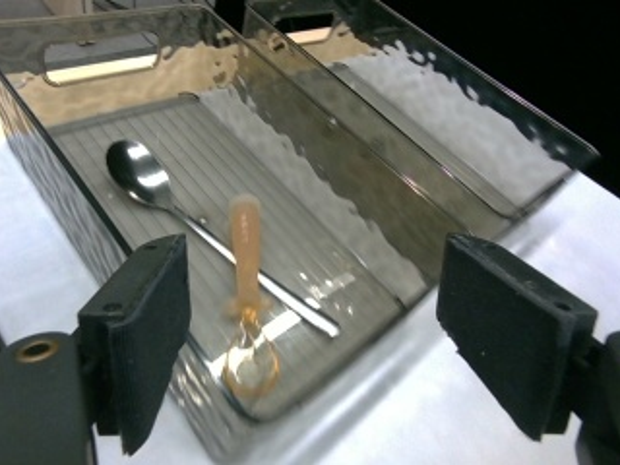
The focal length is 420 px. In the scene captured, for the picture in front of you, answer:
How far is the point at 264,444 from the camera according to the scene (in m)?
0.200

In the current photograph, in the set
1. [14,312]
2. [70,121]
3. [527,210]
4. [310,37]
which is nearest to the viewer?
[14,312]

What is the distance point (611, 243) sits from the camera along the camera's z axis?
397 millimetres

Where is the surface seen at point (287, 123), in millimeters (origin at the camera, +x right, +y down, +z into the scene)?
(-16, -76, 290)

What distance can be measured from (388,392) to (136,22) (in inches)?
11.36

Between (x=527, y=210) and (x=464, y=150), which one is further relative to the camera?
(x=464, y=150)

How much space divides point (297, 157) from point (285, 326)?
0.396 ft

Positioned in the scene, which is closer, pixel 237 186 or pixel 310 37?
pixel 237 186

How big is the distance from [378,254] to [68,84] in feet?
0.789

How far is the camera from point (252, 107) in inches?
12.25

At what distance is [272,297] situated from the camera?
0.251 metres

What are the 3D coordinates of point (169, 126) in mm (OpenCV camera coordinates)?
(-111, -83, 323)

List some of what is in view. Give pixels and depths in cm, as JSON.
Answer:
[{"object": "metal spoon", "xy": [165, 200], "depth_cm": 26.8}, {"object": "amber-handled spoon", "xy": [247, 291], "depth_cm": 24.0}]

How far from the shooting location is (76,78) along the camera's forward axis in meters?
0.279

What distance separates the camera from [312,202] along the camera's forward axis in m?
0.304

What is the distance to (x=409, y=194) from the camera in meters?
0.240

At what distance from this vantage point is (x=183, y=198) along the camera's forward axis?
0.280 meters

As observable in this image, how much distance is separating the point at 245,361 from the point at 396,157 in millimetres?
157
